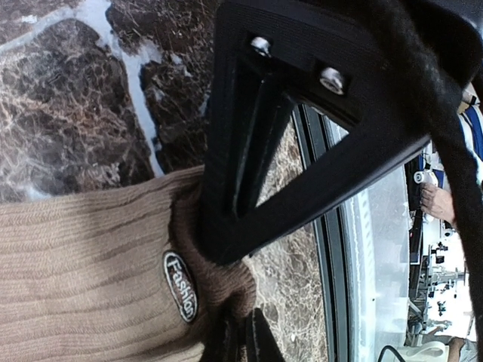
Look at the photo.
Operator: If this photo were flipped top-to-bottom, would the tan sock at (106, 280) appear to the left or right of the oval badge?
Robot: left
Operator: Suppose the oval badge leans over sideways onto the tan sock at (106, 280). Which side of the oval badge should be propped, right or left, camera's view?
Robot: left
